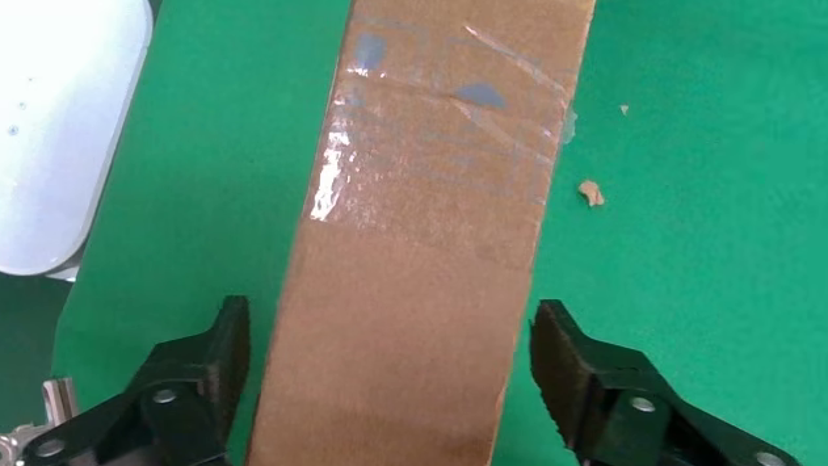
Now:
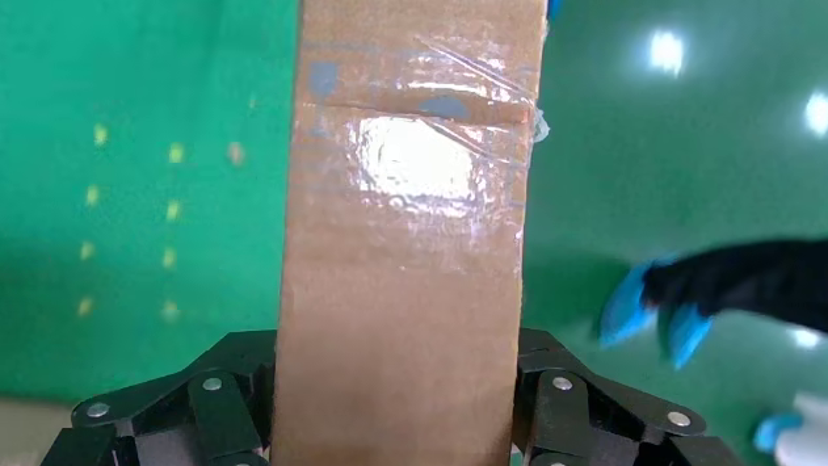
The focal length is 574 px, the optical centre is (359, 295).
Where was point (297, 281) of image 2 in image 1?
moved
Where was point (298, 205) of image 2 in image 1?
moved
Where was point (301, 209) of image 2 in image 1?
moved
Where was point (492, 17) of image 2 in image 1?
moved
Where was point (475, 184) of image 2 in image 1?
moved
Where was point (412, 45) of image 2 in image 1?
moved
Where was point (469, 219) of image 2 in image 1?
moved
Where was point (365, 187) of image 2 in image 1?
moved
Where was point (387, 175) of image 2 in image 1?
moved
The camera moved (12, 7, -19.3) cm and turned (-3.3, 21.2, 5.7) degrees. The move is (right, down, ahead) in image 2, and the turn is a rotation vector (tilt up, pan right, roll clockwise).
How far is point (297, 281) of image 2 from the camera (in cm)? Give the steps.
In image 1: it moved, so can't triangulate
Estimated depth ~ 11.7 cm
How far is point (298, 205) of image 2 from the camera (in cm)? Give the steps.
In image 1: it moved, so can't triangulate
Estimated depth ~ 11.6 cm
